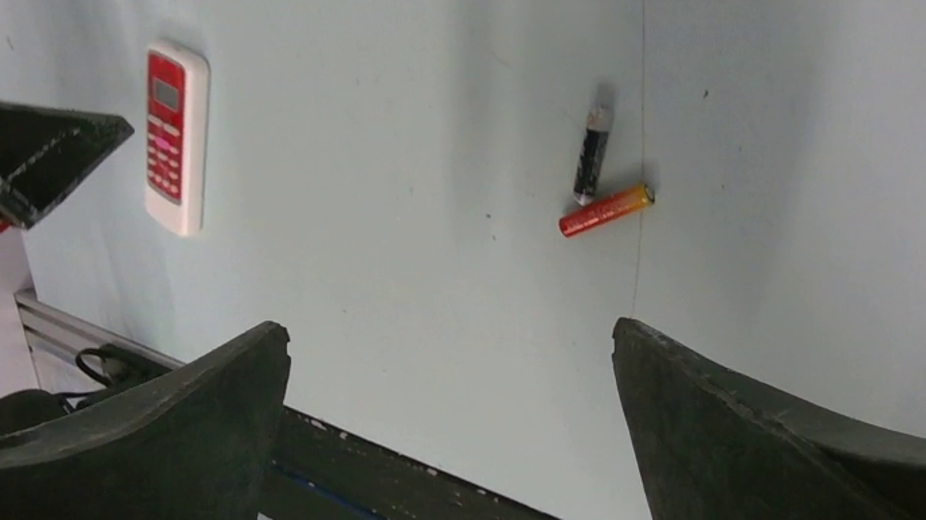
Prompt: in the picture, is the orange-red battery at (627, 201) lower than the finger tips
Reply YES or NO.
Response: NO

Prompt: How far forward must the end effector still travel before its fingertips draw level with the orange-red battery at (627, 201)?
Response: Around 0.094 m

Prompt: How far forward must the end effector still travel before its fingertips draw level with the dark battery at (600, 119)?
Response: Around 0.122 m

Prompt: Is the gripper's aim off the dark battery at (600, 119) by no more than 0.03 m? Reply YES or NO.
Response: NO

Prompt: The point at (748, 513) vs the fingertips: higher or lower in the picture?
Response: Lower

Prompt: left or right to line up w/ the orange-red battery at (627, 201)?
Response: Right

